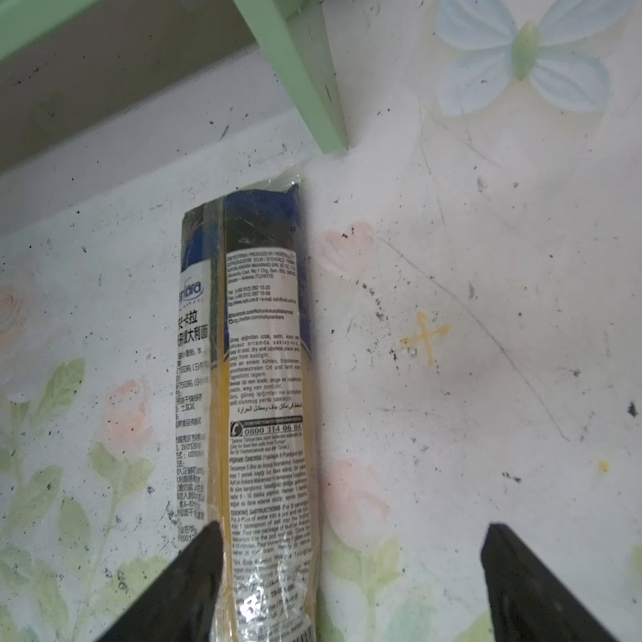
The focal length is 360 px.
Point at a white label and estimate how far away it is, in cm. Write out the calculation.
Pixel: (269, 504)
Opposite edges: (229, 446), (303, 444)
Size in the image = sqrt((303 - 229)**2 + (446 - 444)**2) = 74 px
Actual size ~ 3.5 cm
Distance from the camera = focal length * actual size / size in the image = 360 * 3.5 / 74 = 17.0 cm
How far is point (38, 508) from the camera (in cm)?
24.3
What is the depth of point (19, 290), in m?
0.28
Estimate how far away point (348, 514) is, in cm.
18.6
